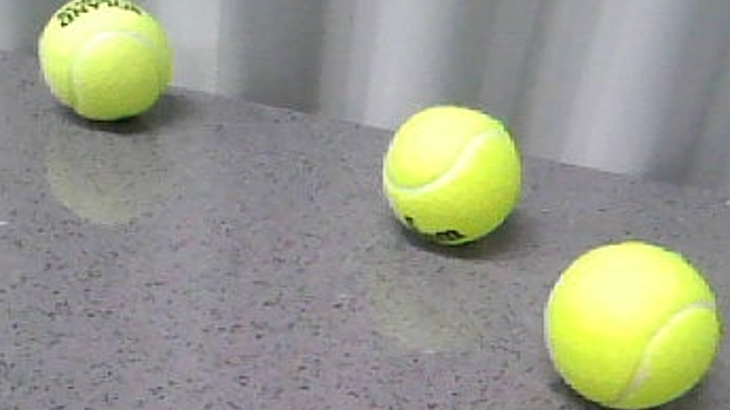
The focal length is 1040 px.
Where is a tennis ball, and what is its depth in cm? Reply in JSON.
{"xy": [631, 315], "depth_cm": 39.1}
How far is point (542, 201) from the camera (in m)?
0.582
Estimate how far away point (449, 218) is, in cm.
49.5
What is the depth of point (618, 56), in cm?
60.9
